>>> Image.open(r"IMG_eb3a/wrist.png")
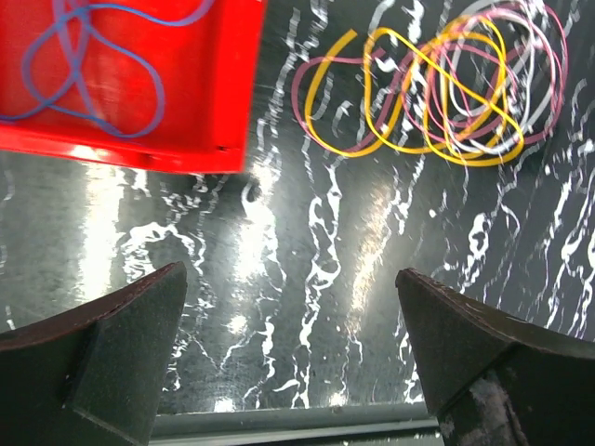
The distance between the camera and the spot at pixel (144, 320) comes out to 10.4 cm.
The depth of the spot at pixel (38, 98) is 21.4 cm.
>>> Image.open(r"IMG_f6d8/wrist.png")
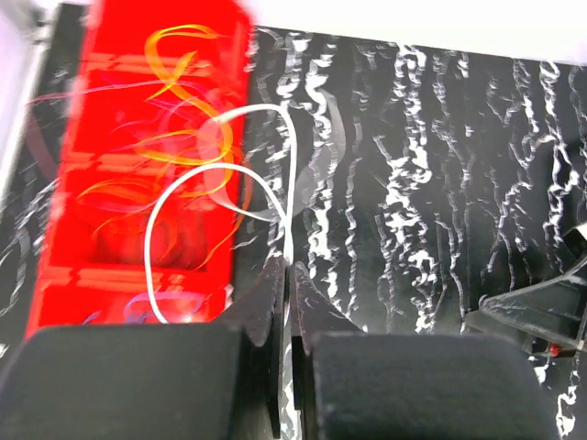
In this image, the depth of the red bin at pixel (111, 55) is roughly 40.2 cm.
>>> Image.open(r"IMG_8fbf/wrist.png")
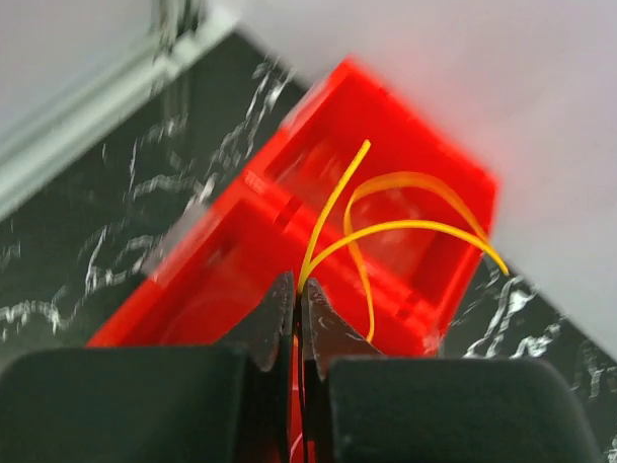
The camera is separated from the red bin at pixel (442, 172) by 29.5 cm.
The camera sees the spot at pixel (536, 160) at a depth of 26.2 cm.
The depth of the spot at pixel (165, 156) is 29.2 cm.
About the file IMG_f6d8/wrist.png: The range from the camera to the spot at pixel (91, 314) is 38.3 cm.
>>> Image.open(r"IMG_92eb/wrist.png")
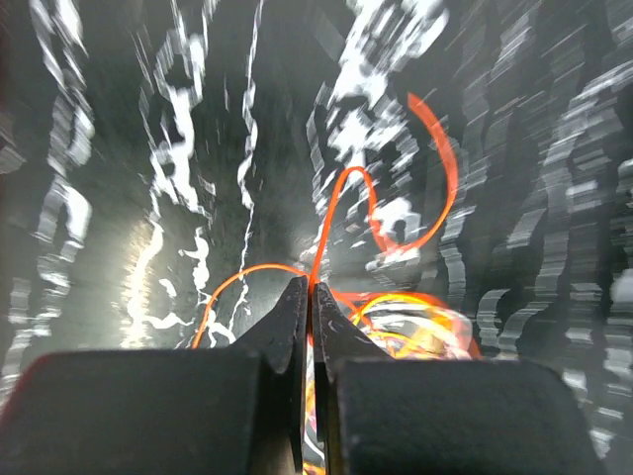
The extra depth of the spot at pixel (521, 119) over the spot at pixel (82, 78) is 4.3 cm.
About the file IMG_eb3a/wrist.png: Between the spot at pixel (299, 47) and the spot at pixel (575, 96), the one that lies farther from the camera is the spot at pixel (575, 96).
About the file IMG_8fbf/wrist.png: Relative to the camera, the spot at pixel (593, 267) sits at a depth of 30.3 cm.
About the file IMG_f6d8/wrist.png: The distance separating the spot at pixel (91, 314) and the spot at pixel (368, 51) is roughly 49.7 cm.
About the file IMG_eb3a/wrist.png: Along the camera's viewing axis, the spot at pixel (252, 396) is 31.4 cm out.
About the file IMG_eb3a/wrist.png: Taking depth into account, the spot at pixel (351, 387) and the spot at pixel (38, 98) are 33.7 cm apart.
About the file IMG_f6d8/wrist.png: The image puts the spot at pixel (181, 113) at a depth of 40.9 cm.
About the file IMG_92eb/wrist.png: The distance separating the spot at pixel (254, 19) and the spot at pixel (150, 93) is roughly 6.9 cm.
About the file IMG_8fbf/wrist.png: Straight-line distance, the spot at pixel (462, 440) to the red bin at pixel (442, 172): 28.5 cm.
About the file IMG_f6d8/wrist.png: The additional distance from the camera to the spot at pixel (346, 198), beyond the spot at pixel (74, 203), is 9.3 cm.
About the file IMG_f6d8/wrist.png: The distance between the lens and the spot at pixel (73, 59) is 48.5 cm.
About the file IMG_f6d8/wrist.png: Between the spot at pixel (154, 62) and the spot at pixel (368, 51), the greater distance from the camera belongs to the spot at pixel (368, 51).
